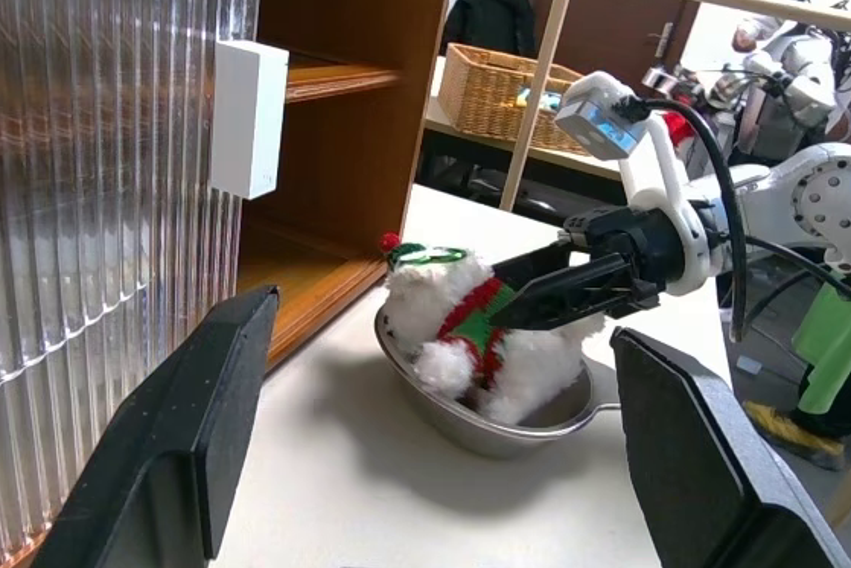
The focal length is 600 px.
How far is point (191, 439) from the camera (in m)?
0.067
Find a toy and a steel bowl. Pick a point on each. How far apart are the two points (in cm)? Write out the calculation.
Toy: pixel (443, 291), depth ~ 34.4 cm
Steel bowl: pixel (497, 440), depth ~ 31.4 cm
Gap in the image plane ~ 8.2 cm
Depth gap = 34.4 - 31.4 = 3.0 cm
Distance = sqrt(gap in the image plane**2 + depth gap**2) = sqrt(8.2**2 + 3.0**2) = 8.7 cm
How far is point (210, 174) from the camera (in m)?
0.224
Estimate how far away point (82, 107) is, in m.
0.162
